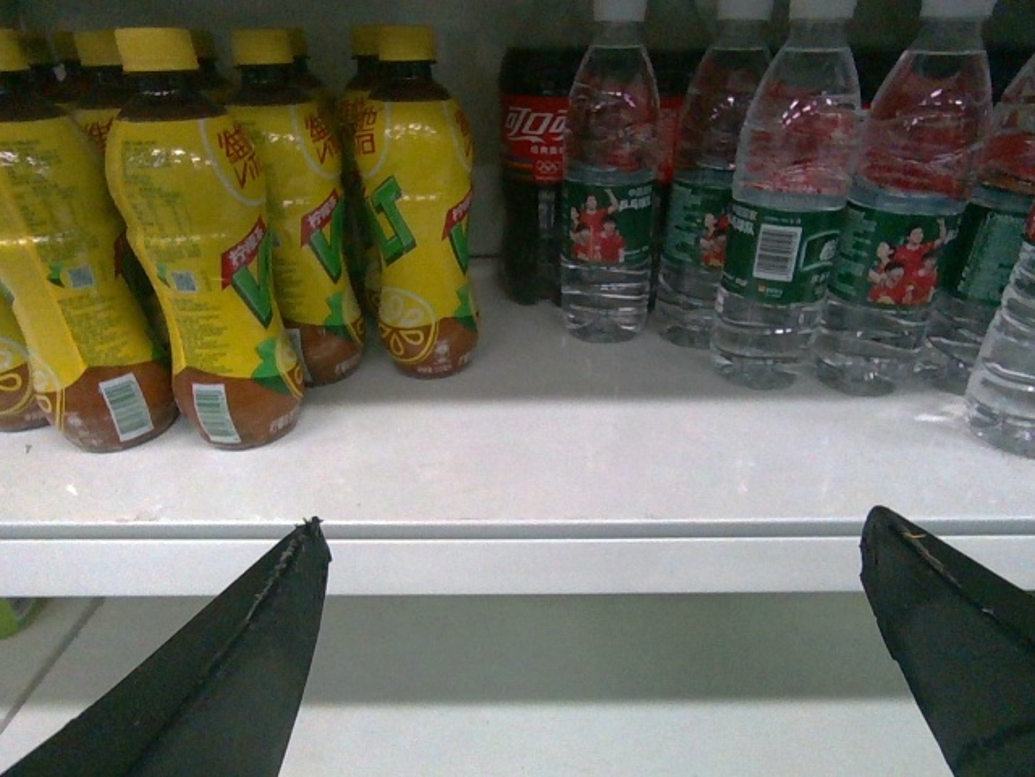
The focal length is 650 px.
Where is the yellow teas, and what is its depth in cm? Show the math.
Position in the image: (212, 243)
Edge pixels: (137, 254), (268, 213)
Span in the image = √((268 − 137)² + (254 − 213)²) = 137 px
Actual span ≈ 6.2 cm
Depth = focal length × actual span ÷ span in the image = 650 × 6.2 ÷ 137 = 29.4 cm
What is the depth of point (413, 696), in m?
0.51
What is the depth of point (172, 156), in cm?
27.4
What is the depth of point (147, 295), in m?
0.34
